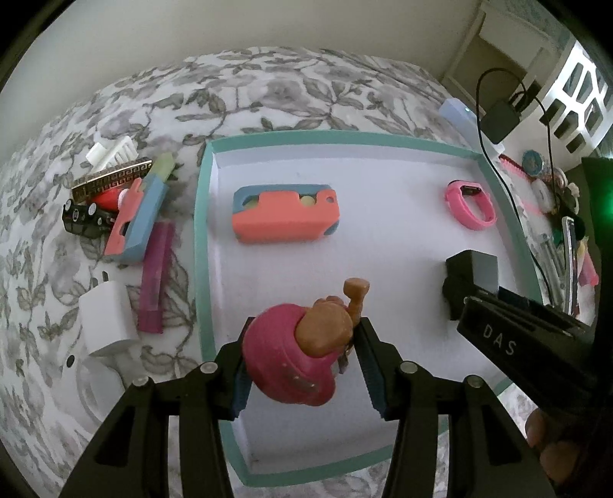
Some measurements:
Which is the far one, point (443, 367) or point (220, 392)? point (443, 367)
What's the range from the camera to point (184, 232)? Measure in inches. approximately 6.2 inches
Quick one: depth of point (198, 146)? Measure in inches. approximately 7.3 inches
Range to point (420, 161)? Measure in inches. approximately 8.2 inches
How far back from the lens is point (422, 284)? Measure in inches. approximately 6.5 inches
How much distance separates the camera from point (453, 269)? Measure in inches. approximately 6.2 inches
